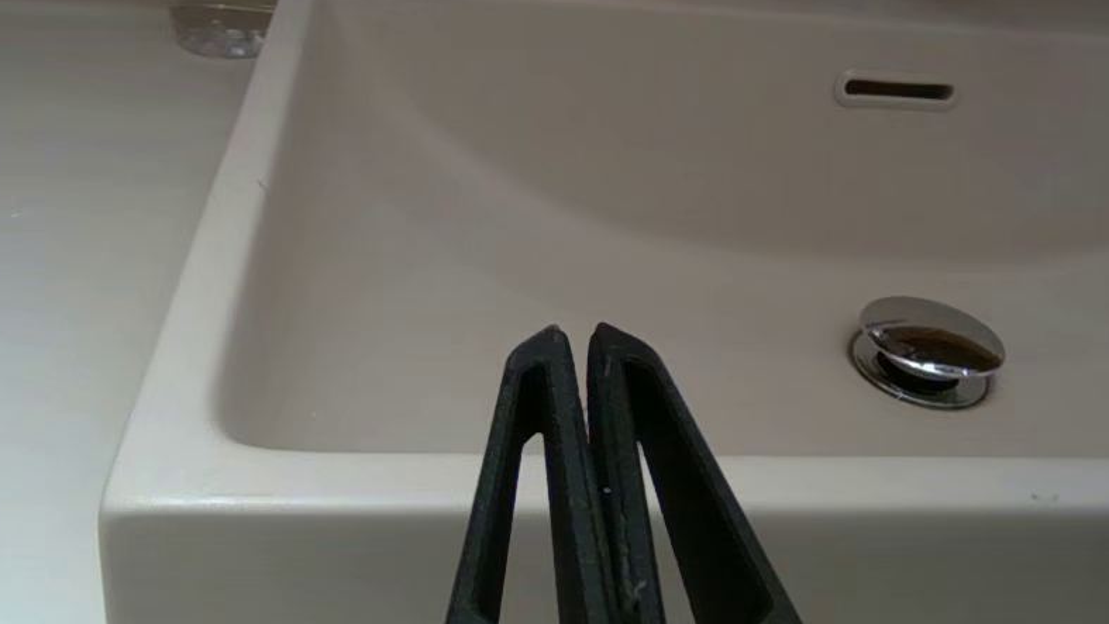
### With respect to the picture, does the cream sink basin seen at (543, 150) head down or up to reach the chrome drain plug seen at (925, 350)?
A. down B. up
A

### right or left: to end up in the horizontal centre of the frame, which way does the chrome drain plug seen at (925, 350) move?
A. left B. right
A

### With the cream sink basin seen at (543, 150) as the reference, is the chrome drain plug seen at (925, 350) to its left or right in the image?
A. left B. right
B

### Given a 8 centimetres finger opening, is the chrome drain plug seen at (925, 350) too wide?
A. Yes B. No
B

